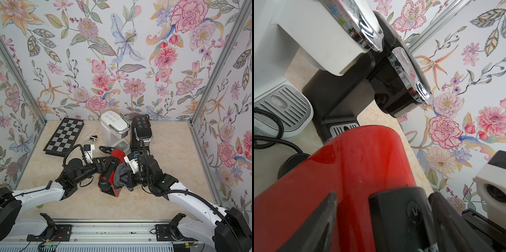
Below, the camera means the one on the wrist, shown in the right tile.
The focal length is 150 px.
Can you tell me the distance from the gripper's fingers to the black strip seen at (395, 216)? 0.5 in in a straight line.
